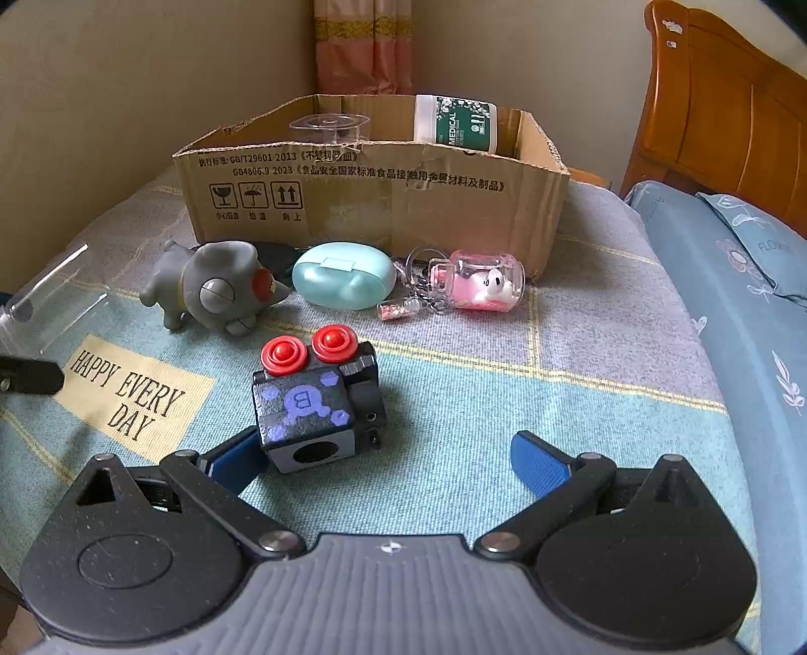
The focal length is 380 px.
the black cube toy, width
47 millimetres
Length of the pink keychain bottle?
51 millimetres
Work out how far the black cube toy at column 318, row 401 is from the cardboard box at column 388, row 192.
128 millimetres
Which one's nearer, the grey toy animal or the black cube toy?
The black cube toy
